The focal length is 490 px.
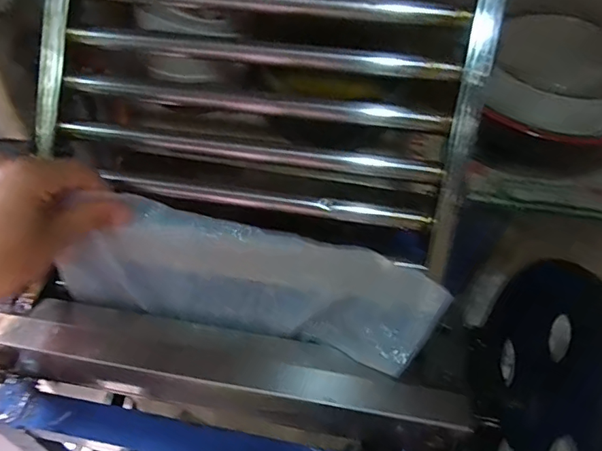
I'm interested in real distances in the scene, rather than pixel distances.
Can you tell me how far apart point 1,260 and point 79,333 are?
0.104 m

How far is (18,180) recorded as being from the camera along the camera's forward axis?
28.1cm

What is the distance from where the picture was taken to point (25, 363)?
36.5 cm

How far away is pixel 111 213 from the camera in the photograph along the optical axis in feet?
1.101

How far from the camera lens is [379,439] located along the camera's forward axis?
38.6 cm

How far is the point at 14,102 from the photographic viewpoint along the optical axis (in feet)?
1.306

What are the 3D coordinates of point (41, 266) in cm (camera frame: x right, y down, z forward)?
(-16.9, 2.7, 30.6)

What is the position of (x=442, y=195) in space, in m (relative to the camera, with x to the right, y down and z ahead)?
(0.091, -0.017, 0.340)

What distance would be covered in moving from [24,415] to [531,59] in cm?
63.1

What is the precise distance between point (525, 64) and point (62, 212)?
531 mm

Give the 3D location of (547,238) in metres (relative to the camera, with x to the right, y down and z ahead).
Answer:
(0.341, 0.023, 0.730)

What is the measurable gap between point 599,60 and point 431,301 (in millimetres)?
408

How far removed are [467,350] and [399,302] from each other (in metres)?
0.079

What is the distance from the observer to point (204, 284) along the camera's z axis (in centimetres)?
37.7

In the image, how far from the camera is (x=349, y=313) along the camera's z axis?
0.362m

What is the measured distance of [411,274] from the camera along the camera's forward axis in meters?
0.345

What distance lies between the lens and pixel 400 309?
13.64 inches

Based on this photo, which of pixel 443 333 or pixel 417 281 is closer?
pixel 417 281

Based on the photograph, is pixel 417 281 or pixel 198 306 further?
pixel 198 306

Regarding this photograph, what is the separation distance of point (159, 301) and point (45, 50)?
0.198 metres
